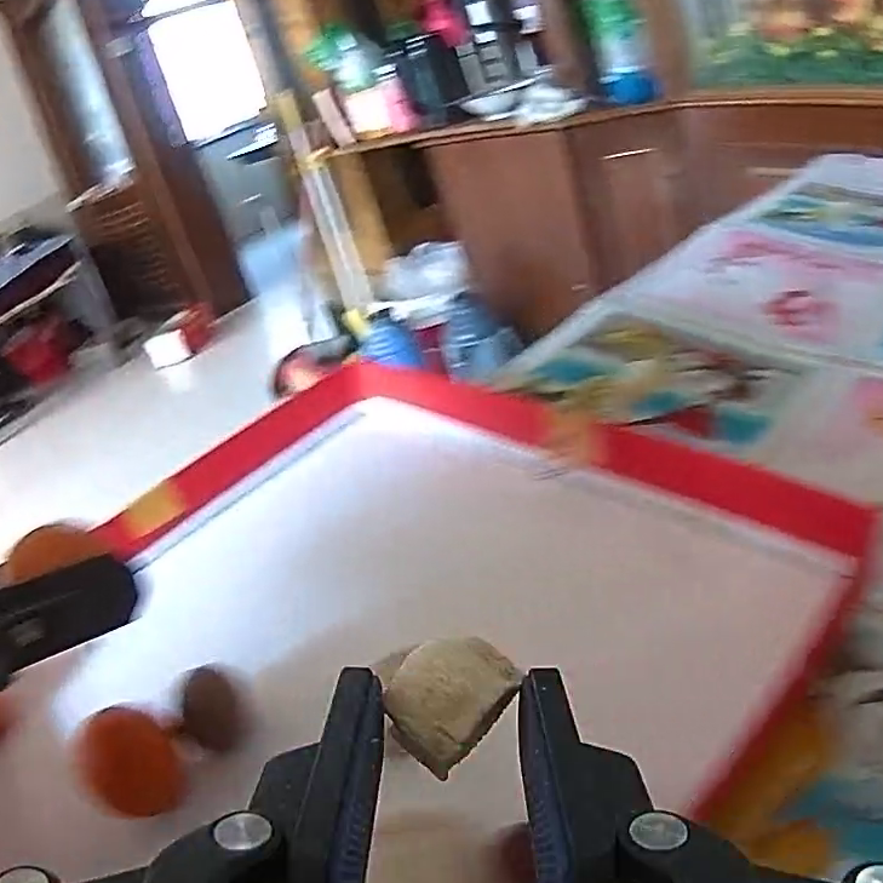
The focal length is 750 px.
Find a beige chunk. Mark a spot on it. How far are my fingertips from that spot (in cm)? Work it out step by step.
Where the fingertips would meet: pixel (456, 702), depth ≈ 12.9 cm
Beige chunk: pixel (447, 691), depth ≈ 11.2 cm
Forward = object depth - fingertip depth = 11.2 - 12.9 = -1.7 cm
Right of the fingertips ≈ -0.1 cm
Down from the fingertips ≈ -0.7 cm
Straight-line distance = √(forward² + right² + down²) = √((-1.7)² + (-0.1)² + (-0.7)²) = 1.8 cm
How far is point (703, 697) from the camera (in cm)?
18.7
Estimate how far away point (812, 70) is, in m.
1.08
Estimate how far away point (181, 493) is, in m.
0.32
